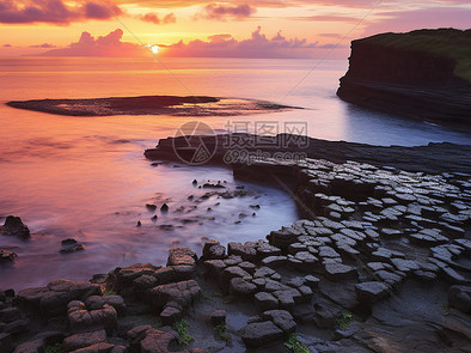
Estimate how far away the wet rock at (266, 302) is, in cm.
608.2
